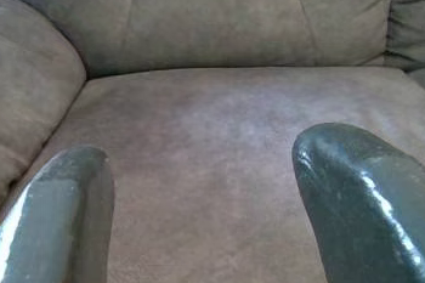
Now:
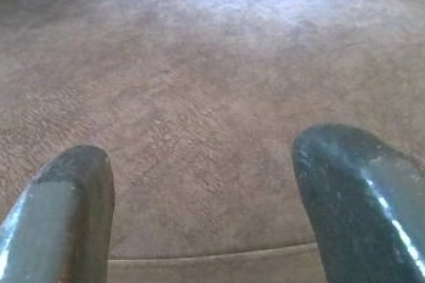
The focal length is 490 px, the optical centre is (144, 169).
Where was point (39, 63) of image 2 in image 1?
[118, 226]
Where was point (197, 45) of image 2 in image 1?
[259, 225]
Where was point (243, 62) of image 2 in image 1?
[300, 251]
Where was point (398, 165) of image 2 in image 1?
on the gripper
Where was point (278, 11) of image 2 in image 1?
hidden
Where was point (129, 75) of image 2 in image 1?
[197, 254]
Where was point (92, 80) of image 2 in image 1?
[165, 255]
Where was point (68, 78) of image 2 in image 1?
[144, 249]
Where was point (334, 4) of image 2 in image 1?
hidden
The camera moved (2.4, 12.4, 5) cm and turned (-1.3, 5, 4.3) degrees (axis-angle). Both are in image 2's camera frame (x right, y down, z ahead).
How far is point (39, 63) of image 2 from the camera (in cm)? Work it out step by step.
Match in image 1: (118, 226)
Lens distortion: small
Without the rotation = (118, 226) rotated by (1.3, -5, -4.3) degrees = (79, 219)
Shift in y = 219 - 63 = 156 px
Pixels from centre = 219 - 169 = 50 px
Depth = (focal length × move down - pixels from centre × move ahead) / shift = (490 × 12.4 - 50 × 5) / 156 = (6076 - 250) / 156 = 5826 / 156 = 37.3 cm
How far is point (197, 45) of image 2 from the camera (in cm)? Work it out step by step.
Match in image 1: (259, 225)
Lens distortion: small
Without the rotation = (259, 225) rotated by (1.3, -5, -4.3) degrees = (218, 206)
Shift in y = 206 - 45 = 161 px
Pixels from centre = 206 - 169 = 37 px
Depth = (focal length × move down - pixels from centre × move ahead) / shift = (490 × 12.4 - 37 × 5) / 161 = (6076 - 185) / 161 = 5891 / 161 = 36.6 cm
